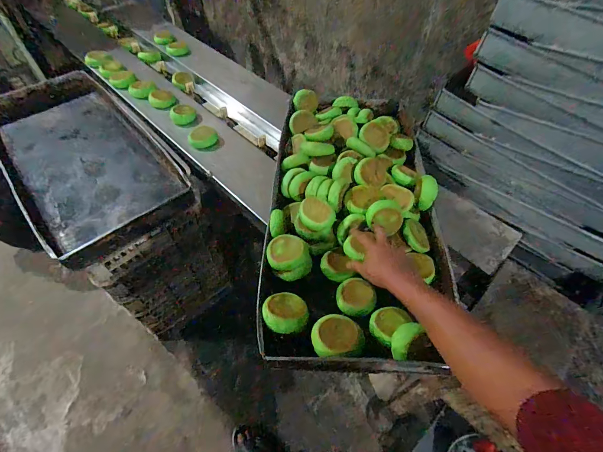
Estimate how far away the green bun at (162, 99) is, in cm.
110.2
